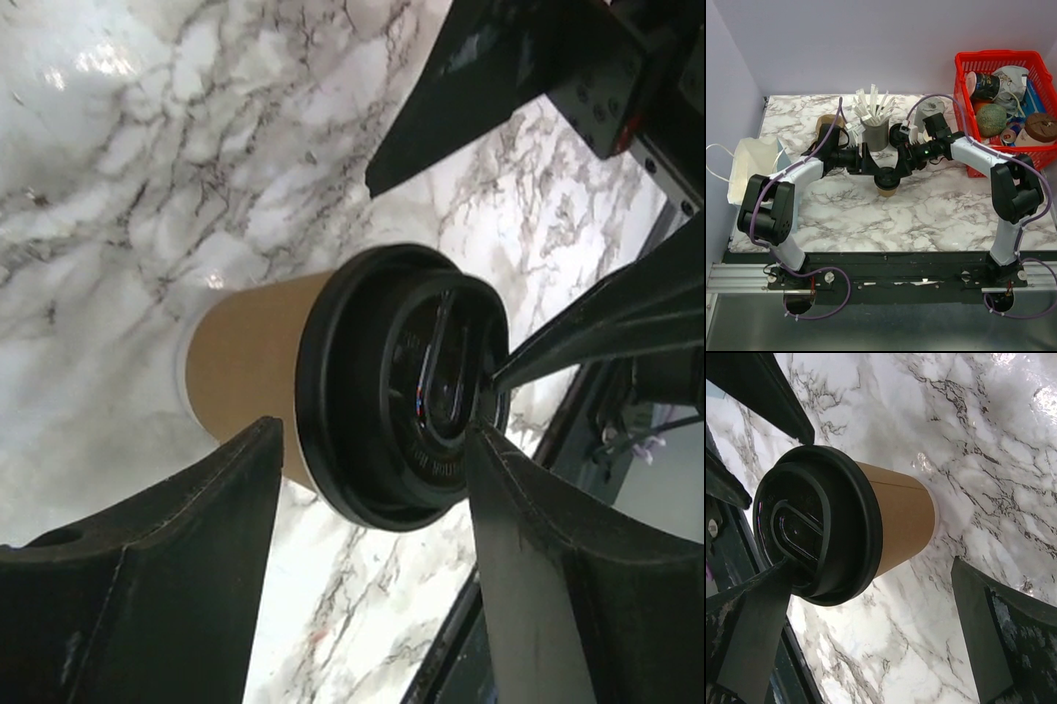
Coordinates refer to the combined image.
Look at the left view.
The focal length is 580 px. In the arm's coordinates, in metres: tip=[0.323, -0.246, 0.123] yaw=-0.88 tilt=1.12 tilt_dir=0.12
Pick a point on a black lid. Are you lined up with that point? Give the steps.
Black lid: pixel (393, 389)
Going straight down, the gripper lands at: (372, 430)
Gap right in the image ~ 0.005 m
Gap up in the image ~ 0.011 m
Image right, in the arm's axes = (cos(yaw), sin(yaw)) = (cos(-0.88), sin(-0.88)) = (0.637, -0.771)
Image up, in the arm's axes = (-sin(yaw), cos(yaw)) = (0.771, 0.637)
Move = gap right * image right + gap up * image up = 0.005 * (0.637, -0.771) + 0.011 * (0.771, 0.637) = (0.012, 0.003) m
New position = tip + move = (0.323, -0.246) + (0.012, 0.003) = (0.335, -0.243) m
Distance to move = sqrt(0.012**2 + 0.003**2) = 0.012 m
Lined up (within 0.02 m)? 0.012 < 0.02, so yes
